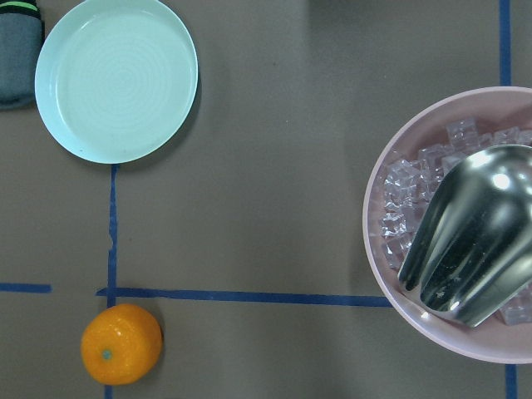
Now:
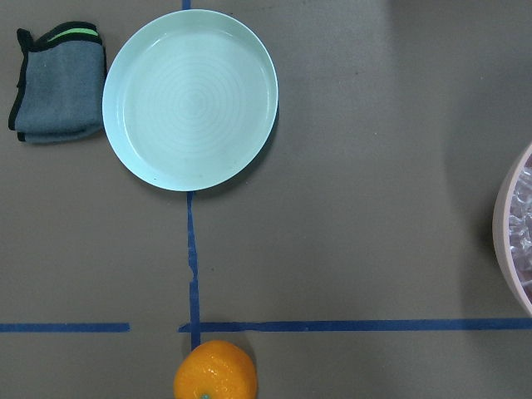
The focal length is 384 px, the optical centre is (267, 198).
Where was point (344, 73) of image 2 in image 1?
[263, 63]
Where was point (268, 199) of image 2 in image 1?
[185, 176]
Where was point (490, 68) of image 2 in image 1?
[394, 68]
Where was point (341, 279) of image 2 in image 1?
[246, 254]
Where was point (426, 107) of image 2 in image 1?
[334, 100]
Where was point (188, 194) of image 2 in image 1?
[112, 167]
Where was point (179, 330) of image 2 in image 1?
[97, 294]
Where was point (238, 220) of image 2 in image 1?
[157, 195]
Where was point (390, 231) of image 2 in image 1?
[292, 212]
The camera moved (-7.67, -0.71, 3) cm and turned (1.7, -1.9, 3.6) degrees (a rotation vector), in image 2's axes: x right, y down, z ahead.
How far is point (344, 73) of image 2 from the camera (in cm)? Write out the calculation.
In image 1: (263, 63)
Lens distortion: small
With the camera's turn undone = (263, 63) rotated by (-1.7, 1.9, -3.6) degrees = (268, 76)
Shift in x = 268 − 344 = -76 px
Pixels from centre = 268 − 267 = 1 px
Depth = (focal length × move right − pixels from centre × move ahead) / shift = (384 × (-7.67) − 1 × 3) / (-76) = (-2945.28 − 3) / (-76) = -2948.28 / (-76) = 38.8 cm
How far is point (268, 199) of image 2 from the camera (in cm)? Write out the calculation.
In image 1: (185, 176)
Lens distortion: small
With the camera's turn undone = (185, 176) rotated by (-1.7, 1.9, -3.6) degrees = (197, 192)
Shift in x = 197 − 268 = -71 px
Pixels from centre = 197 − 267 = -70 px
Depth = (focal length × move right − pixels from centre × move ahead) / shift = (384 × (-7.67) − (-70) × 3) / (-71) = (-2945.28 − (-210)) / (-71) = -2735.28 / (-71) = 38.5 cm
